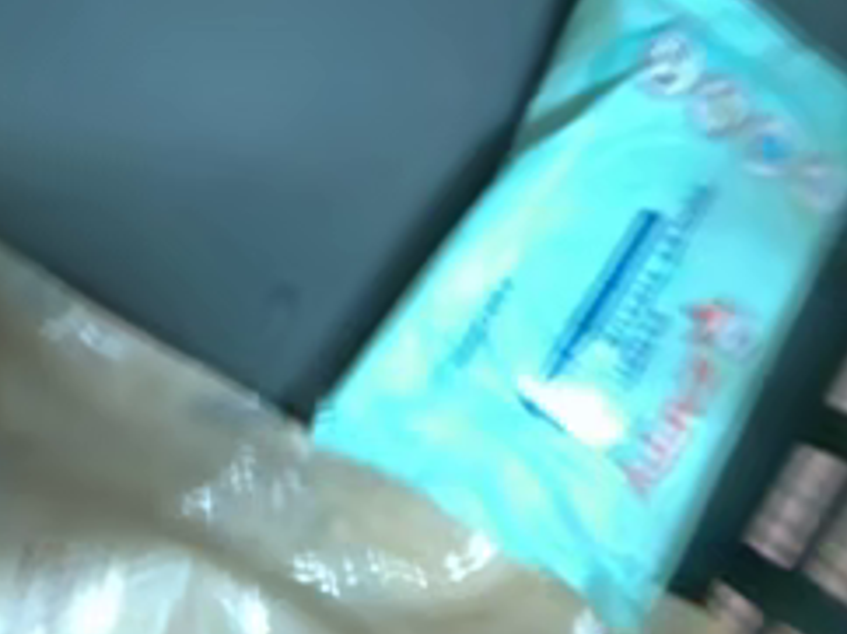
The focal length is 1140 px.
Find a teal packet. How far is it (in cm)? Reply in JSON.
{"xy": [547, 394], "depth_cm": 23.8}
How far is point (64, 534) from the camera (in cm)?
22.3
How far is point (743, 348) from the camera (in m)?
0.249
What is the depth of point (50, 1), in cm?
23.3
